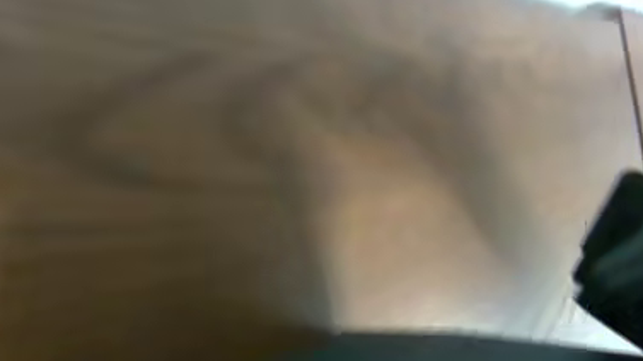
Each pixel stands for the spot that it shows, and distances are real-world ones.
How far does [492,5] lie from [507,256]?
241 mm

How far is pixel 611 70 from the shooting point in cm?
83.2

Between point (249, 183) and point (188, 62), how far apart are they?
7.0cm

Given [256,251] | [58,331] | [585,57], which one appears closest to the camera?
[58,331]

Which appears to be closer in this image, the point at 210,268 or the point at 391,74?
the point at 210,268

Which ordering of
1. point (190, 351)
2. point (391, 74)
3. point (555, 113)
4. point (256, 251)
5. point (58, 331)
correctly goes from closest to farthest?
point (58, 331), point (190, 351), point (256, 251), point (391, 74), point (555, 113)

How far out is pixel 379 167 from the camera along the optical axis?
1.268 feet

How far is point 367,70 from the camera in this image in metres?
0.393

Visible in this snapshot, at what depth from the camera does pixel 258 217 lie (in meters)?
0.298

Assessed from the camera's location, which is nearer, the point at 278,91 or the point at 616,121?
the point at 278,91

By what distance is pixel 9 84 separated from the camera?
211mm

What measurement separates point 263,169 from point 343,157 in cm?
7.1

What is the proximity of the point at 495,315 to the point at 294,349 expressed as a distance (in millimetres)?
241

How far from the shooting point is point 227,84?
29.6 centimetres

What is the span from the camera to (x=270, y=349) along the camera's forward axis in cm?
28.9

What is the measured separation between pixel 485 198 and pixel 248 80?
270 millimetres

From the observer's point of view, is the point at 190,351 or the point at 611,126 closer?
the point at 190,351

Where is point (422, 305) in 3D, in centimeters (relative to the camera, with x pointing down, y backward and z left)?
(9.0, -39.9, -7.1)

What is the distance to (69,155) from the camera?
0.224 meters

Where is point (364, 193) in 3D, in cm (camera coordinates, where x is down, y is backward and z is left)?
(0.9, -36.9, -2.7)

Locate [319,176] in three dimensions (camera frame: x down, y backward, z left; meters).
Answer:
(-0.002, -0.340, 0.002)

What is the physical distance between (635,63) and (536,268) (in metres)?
0.533

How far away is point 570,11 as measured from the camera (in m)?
0.735
